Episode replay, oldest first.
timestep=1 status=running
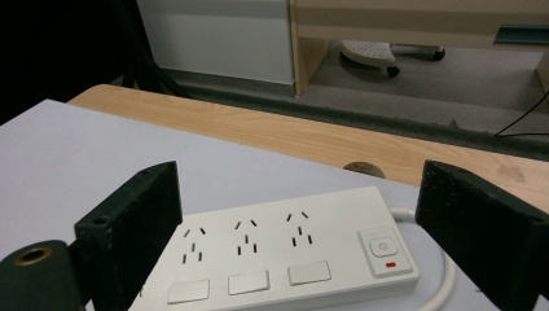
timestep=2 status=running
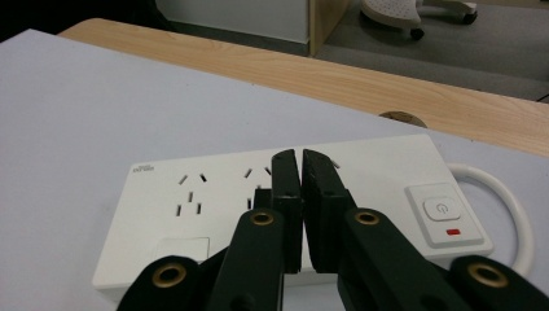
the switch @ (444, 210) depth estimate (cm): 15.6
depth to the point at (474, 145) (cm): 21.6
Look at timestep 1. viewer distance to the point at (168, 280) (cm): 21.1
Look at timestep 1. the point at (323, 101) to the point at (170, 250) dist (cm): 139.1
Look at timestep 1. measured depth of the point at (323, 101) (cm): 152.4
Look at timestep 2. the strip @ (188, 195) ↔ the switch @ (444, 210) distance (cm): 15.2
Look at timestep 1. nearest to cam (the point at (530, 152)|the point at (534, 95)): point at (530, 152)
